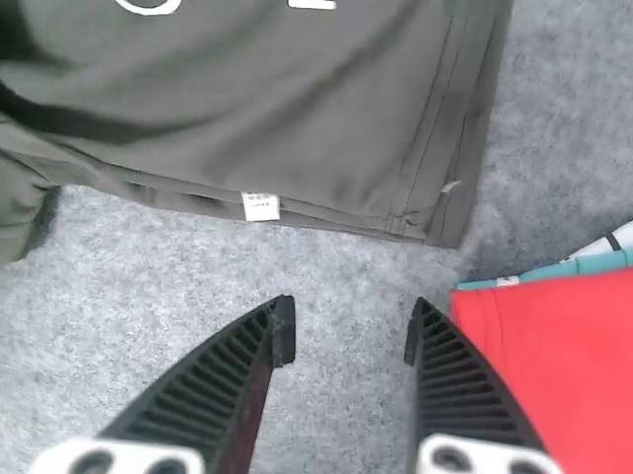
From the camera's point of view, how much farther is point [350, 434] than point [372, 229]? A rough figure will do. Tell me briefly.
The camera's distance to point [350, 434] is greater than its distance to point [372, 229] by 4 cm.

Is point [377, 436] nearer to the point the photo was taken from than point [128, 181]?
No.

Can you tell how far point [43, 96] is from the camera? A rough figure will do. Tell me briefly.
Point [43, 96] has a depth from the camera of 20 cm.

Could you work out the distance between point [128, 181] and point [377, 436]? A rough figure will do. Tell me briefly.
The segment joining point [128, 181] and point [377, 436] has a length of 19 cm.

How far does the camera sit from point [344, 186]? A rough figure will do. Tell me briefly.
The camera sees point [344, 186] at a depth of 21 cm.

